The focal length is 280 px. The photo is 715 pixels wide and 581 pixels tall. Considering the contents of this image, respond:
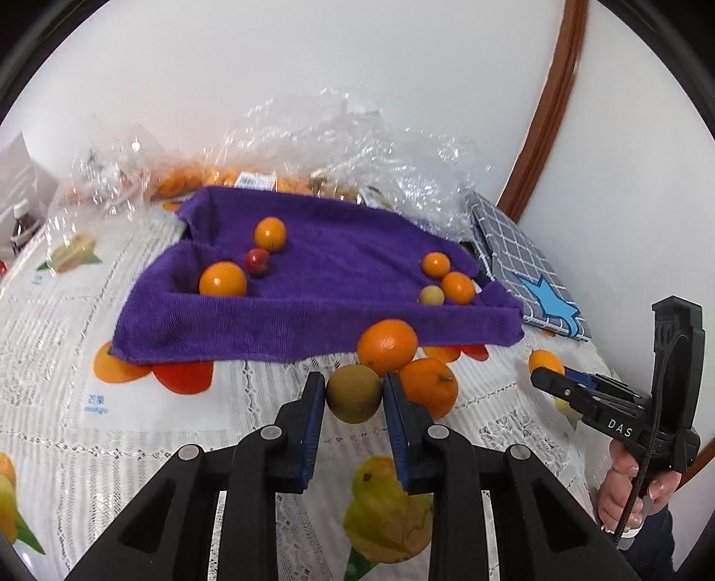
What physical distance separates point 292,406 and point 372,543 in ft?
0.277

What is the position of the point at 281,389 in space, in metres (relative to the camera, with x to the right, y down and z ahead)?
(-0.044, 0.048, 0.158)

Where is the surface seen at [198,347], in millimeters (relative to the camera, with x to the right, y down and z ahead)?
(-94, 23, 147)

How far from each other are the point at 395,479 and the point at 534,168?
792mm

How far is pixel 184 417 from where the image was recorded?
0.391 ft

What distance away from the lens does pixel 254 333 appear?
15.9 centimetres

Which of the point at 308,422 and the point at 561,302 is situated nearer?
the point at 308,422

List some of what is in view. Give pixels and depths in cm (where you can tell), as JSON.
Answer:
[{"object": "purple towel", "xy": [322, 286], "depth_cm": 24.1}, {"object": "pale yellowish fruit", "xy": [431, 295], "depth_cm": 25.6}, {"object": "tabletop", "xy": [54, 367]}, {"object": "small red fruit", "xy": [257, 262], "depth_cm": 21.1}, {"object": "brownish-green round fruit", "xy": [354, 393], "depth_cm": 11.3}]

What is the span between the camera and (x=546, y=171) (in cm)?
53.7

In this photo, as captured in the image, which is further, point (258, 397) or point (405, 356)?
point (405, 356)

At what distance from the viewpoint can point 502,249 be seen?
0.437 m

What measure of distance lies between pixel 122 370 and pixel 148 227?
19.3 centimetres

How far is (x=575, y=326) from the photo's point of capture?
34.4cm

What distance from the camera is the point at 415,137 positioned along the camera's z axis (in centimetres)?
34.3

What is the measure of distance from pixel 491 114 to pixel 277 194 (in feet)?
1.854

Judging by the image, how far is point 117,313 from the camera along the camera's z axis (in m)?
0.145

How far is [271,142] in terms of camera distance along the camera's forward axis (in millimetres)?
354
